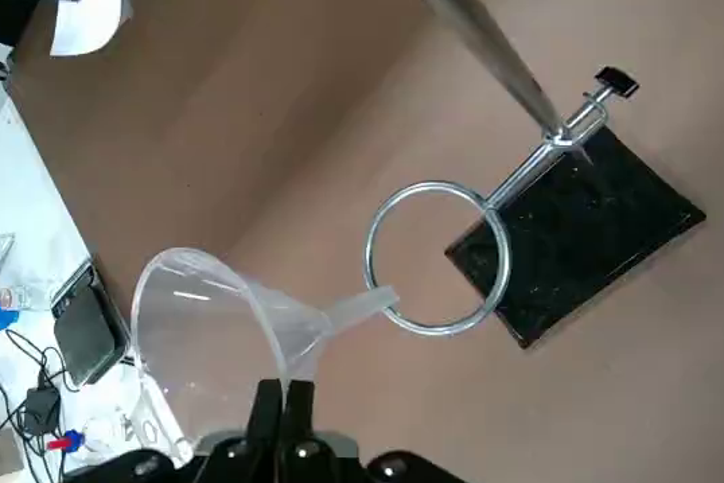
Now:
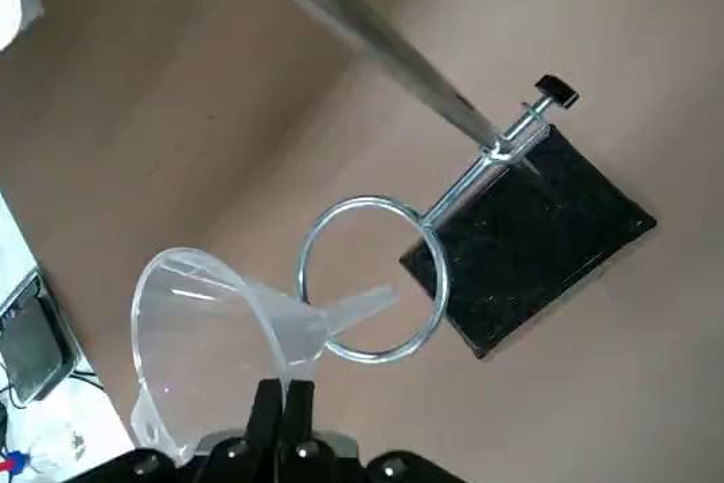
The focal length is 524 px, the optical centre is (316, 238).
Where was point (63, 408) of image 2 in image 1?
[114, 392]
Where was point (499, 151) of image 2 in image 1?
[561, 137]
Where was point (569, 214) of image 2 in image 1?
[617, 207]
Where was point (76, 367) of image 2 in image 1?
[126, 354]
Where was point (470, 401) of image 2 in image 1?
[514, 390]
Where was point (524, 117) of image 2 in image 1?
[585, 106]
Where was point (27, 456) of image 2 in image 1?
[82, 435]
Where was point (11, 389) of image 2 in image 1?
[65, 373]
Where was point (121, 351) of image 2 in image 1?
hidden
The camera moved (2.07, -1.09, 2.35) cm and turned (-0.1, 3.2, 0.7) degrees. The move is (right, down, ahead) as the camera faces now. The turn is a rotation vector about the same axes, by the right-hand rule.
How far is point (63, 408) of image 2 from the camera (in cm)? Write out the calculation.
Same point in image 1: (114, 392)
Lens distortion: small
Corrected for the turn = (114, 392) rotated by (0.1, -3.2, -0.7) degrees = (82, 397)
Parallax in x = 82 − 63 = 19 px
Pixels from centre = 82 − 316 = -234 px
Depth = (focal length × move right − pixels from centre × move ahead) ÷ parallax = (524 × 2.07 − (-234) × 2.35) ÷ 19 = (1084.68 − (-549.9)) ÷ 19 = 1634.58 ÷ 19 = 86.0 cm
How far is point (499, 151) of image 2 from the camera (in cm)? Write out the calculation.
Same point in image 1: (561, 137)
Lens distortion: small
Corrected for the turn = (561, 137) rotated by (0.1, -3.2, -0.7) degrees = (525, 136)
Parallax in x = 525 − 499 = 26 px
Pixels from centre = 525 − 316 = 209 px
Depth = (focal length × move right − pixels from centre × move ahead) ÷ parallax = (524 × 2.07 − 209 × 2.35) ÷ 26 = (1084.68 − 491.15) ÷ 26 = 593.53 ÷ 26 = 22.8 cm
